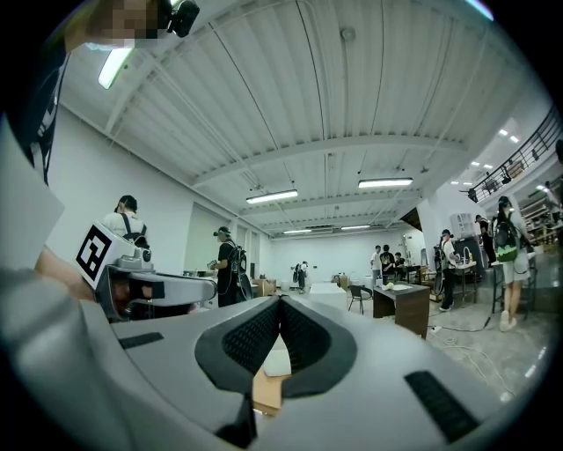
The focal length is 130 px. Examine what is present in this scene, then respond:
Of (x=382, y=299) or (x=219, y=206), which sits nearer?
(x=382, y=299)

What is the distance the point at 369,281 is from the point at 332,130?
5021 mm

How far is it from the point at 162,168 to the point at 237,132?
1.547 m

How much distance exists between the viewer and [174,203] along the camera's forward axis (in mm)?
2236

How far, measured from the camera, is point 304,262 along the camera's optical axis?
491.7 centimetres

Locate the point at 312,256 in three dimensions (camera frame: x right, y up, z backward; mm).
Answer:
(1241, -1067, -4891)

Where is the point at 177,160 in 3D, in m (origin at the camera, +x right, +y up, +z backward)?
(-1.892, 1.253, -1.910)

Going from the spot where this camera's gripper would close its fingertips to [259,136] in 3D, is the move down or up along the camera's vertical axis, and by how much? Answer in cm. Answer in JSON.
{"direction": "up", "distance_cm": 139.3}

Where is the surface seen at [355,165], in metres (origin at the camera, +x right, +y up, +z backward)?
(1.434, 1.206, -2.163)

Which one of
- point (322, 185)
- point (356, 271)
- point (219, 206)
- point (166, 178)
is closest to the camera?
point (166, 178)

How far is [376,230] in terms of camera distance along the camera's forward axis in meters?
4.374

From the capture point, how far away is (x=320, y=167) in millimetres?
2313

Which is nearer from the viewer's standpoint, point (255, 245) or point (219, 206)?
point (219, 206)

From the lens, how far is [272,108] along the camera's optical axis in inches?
50.48

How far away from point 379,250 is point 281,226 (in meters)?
3.757

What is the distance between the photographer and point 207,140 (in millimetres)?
1639

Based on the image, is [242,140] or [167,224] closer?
[242,140]

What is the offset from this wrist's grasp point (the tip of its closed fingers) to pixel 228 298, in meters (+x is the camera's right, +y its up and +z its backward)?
(-0.760, -0.973, -1.646)

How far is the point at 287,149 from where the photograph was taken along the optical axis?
6.131 ft

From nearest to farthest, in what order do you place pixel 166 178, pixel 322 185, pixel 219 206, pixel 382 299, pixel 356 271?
1. pixel 382 299
2. pixel 166 178
3. pixel 322 185
4. pixel 219 206
5. pixel 356 271

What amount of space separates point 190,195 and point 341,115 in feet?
10.428

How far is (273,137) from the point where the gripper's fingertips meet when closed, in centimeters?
213.1

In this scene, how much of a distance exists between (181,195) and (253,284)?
337.6cm

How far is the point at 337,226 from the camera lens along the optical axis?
4670 millimetres

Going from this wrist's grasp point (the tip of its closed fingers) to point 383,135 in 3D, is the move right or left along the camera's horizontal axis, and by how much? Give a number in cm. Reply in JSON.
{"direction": "right", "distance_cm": 154.6}

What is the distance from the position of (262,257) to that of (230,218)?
1.866 metres

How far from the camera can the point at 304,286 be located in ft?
15.605
